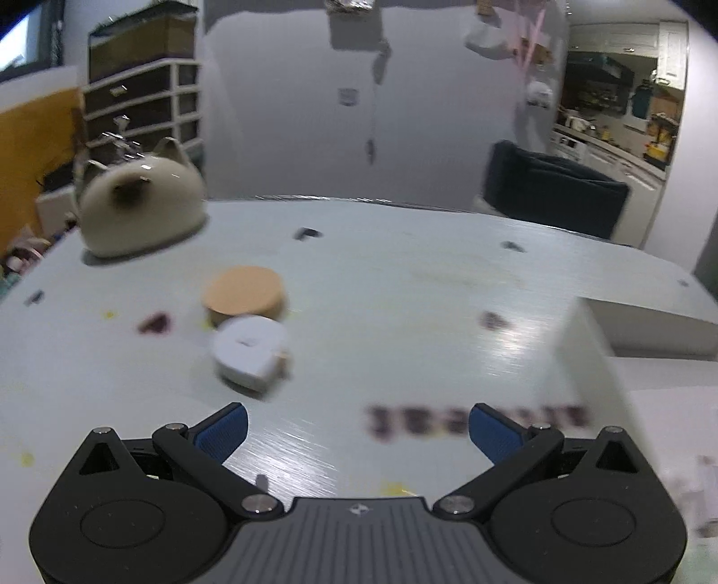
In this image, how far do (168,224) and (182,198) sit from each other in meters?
0.03

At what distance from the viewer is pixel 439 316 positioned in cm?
27.2

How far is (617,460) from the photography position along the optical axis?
7.0 cm

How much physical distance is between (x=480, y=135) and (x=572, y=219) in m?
0.46

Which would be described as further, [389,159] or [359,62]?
[389,159]

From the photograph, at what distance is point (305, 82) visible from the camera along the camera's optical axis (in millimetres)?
784

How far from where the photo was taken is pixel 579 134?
72.75 inches

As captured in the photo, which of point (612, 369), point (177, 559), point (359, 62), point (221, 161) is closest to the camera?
point (177, 559)

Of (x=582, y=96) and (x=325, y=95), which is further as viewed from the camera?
(x=582, y=96)

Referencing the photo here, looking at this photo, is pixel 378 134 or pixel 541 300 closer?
pixel 541 300

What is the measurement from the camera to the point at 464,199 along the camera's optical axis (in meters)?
1.00

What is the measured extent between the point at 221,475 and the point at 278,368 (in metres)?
0.14

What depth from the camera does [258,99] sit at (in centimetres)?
81.0

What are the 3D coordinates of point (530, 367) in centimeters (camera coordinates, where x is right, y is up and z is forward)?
(13.2, -3.0, 23.3)

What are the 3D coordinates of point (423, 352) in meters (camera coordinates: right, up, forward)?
(0.047, -0.018, 0.239)

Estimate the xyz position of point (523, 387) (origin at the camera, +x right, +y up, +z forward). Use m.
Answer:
(0.119, -0.042, 0.218)

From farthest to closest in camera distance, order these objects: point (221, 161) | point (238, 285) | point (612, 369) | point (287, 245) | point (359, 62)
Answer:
point (221, 161), point (359, 62), point (287, 245), point (238, 285), point (612, 369)

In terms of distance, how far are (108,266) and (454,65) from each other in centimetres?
98.9

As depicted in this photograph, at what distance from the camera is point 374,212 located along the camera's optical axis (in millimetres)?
425

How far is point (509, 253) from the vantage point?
372 millimetres

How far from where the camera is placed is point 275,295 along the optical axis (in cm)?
25.0

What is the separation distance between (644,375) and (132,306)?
48.0 centimetres

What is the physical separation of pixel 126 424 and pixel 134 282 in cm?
17.4
